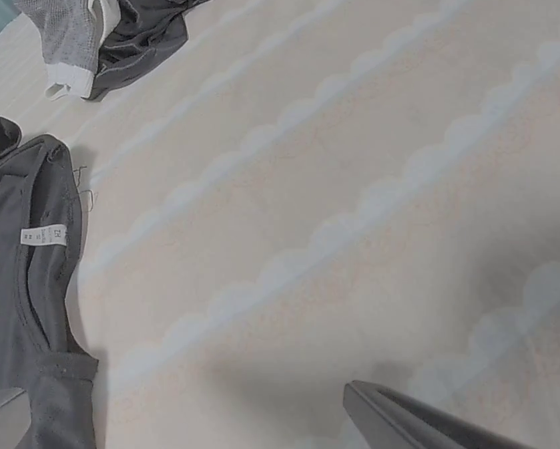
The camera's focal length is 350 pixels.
**Question:** What's the depth of the spot at x=77, y=196 in this frame?
A) 4.3 in
B) 8.8 in
C) 2.1 in
D) 18.1 in
**Answer:** B

**Question:** What's the z-distance of the spot at x=166, y=250 from the camera?
A) 7.4 in
B) 64.0 in
C) 31.1 in
D) 15.1 in
**Answer:** A

**Question:** In this picture, how far from the camera is the spot at x=293, y=428?
A) 5.1 in
B) 3.1 in
**Answer:** A

**Question:** Which is further into the scene, the spot at x=126, y=313 or the spot at x=159, y=41?
A) the spot at x=126, y=313
B) the spot at x=159, y=41
**Answer:** B

